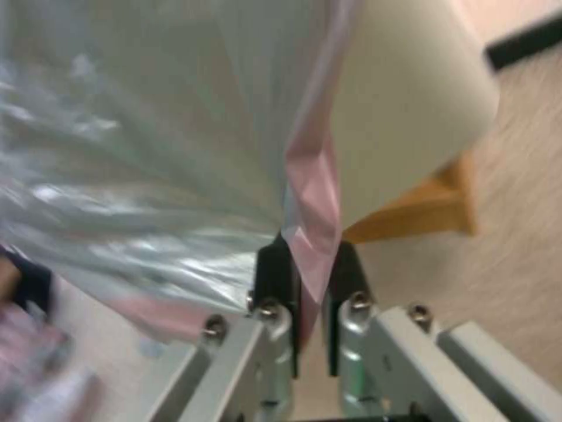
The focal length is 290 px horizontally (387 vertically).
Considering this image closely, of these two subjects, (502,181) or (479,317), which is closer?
(479,317)

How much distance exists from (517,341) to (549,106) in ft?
1.261

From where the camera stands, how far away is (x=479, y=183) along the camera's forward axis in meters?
0.523

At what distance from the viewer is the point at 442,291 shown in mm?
447

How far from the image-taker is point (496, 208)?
478mm

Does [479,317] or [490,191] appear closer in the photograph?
[479,317]

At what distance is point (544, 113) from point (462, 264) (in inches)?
11.82

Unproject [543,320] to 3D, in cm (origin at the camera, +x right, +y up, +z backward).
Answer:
(33.9, -10.5, -36.4)

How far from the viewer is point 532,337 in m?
0.360

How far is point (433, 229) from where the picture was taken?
49.4cm

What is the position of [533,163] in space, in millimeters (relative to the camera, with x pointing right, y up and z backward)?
(438, 63, -490)

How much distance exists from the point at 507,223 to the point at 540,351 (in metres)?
0.165

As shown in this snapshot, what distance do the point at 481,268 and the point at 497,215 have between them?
0.282 feet

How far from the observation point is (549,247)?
406mm

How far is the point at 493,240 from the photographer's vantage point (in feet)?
1.477

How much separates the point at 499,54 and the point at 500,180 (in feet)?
0.897

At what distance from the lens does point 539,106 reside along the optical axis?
21.63 inches

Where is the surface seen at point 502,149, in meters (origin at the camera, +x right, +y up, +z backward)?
(0.423, 0.089, -0.539)

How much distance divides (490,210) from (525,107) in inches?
8.64

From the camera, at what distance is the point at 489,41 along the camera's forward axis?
631 mm
